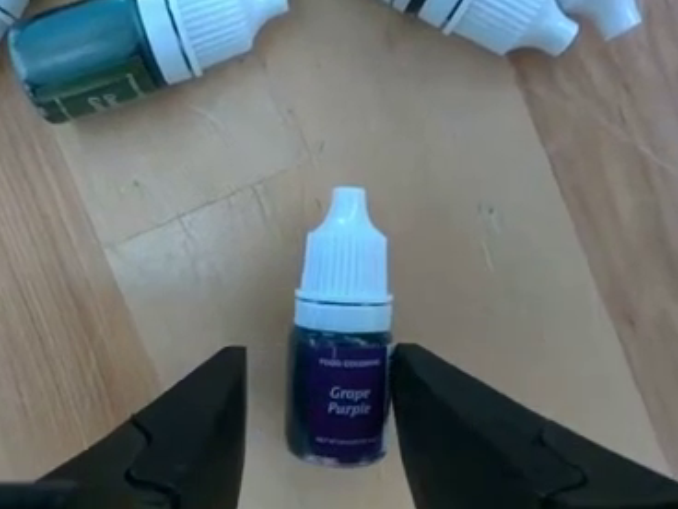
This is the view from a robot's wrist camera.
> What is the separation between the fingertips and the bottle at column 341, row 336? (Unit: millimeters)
12 millimeters
